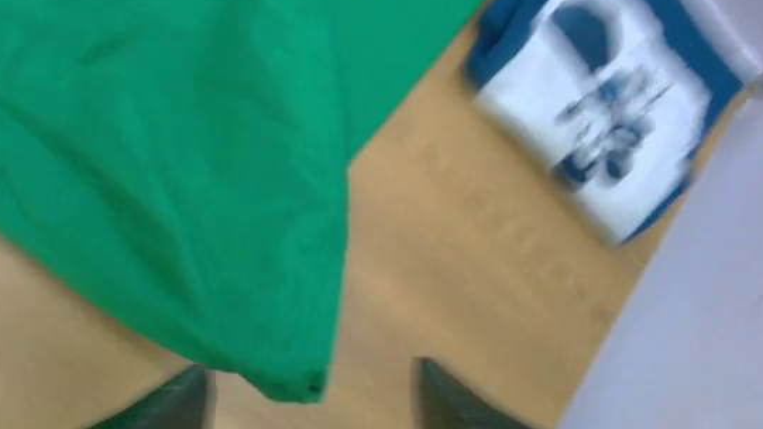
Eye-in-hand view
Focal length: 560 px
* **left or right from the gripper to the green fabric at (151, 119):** left
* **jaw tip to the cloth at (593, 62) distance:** 40.0 cm
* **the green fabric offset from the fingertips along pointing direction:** 22.1 cm
